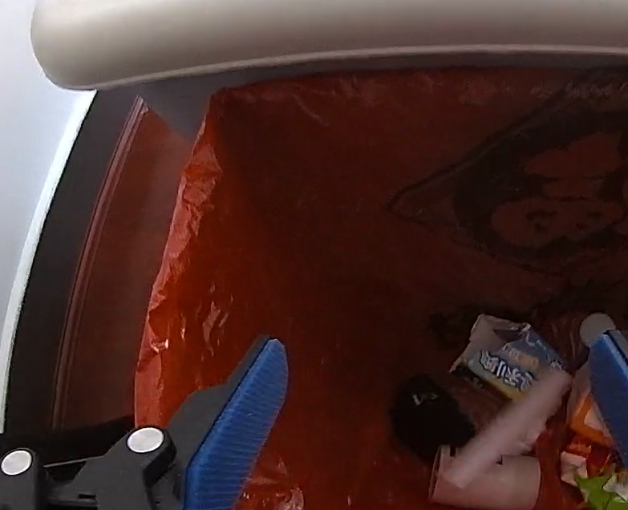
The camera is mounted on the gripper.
Taking depth into account, the spot at <437, 383> and the spot at <623, 441> are 12.1 in apart.
Between the spot at <580, 63> and the spot at <441, 431>, the more distant from the lens is the spot at <441, 431>.
In this image, the depth of the spot at <437, 383> is roughly 14.9 in.
Checking the spot at <369, 82> against the spot at <520, 350>, the one with less depth is the spot at <369, 82>.
Seen from the camera, the spot at <623, 441> lies at a depth of 3.1 in.
